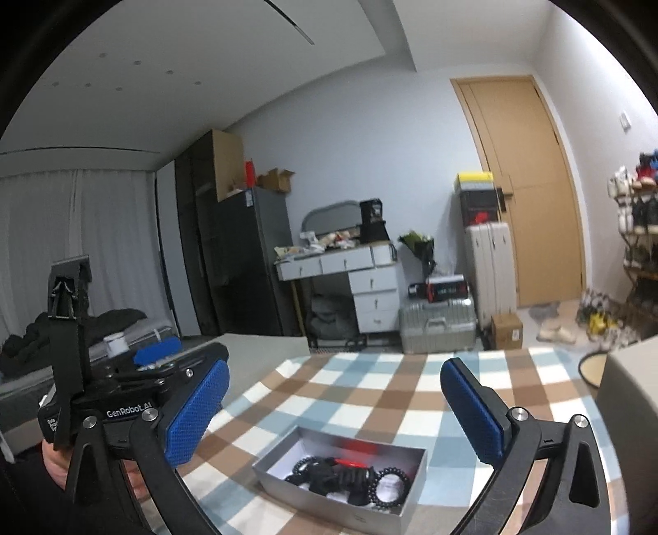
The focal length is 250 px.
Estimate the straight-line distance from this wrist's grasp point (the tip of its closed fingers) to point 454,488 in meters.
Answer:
0.26

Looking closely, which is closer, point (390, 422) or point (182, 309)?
point (390, 422)

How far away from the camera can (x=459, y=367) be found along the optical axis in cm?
9.4

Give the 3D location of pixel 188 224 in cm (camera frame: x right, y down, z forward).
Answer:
(-169.7, -69.2, 249.6)

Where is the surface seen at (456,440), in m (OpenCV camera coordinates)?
(0.174, 0.223, 0.286)

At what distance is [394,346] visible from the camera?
174.4 centimetres

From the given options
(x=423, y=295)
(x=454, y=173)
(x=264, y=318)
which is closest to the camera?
(x=423, y=295)

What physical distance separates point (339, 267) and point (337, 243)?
220mm

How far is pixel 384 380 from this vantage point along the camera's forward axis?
1.699ft

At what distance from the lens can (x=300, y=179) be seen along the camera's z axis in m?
2.35

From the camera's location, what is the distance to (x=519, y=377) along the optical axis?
1.226ft

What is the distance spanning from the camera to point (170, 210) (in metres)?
2.56

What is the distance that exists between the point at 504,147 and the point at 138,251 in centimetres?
420.7

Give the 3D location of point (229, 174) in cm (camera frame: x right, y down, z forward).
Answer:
(-114.8, -119.2, 236.7)

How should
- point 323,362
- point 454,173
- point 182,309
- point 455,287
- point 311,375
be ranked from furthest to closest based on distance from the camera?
point 182,309 → point 454,173 → point 455,287 → point 323,362 → point 311,375

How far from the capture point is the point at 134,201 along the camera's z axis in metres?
2.48

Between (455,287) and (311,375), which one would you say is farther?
(455,287)

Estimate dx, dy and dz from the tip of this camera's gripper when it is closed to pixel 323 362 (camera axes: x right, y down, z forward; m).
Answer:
(-0.036, 0.173, 0.536)

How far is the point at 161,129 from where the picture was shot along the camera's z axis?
73.61 inches

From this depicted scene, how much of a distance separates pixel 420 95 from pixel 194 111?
7.322 ft

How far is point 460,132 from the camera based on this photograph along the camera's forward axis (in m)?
1.69

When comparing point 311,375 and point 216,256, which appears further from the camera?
point 216,256

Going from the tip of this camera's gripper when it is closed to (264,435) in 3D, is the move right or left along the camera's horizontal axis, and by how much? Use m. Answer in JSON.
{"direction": "left", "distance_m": 0.128}

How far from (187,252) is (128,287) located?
3.286 ft

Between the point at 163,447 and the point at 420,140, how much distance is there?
2.35 meters

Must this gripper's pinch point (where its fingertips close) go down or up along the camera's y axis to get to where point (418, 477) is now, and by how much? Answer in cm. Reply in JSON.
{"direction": "down", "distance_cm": 15.3}

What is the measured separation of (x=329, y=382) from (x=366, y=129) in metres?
2.22
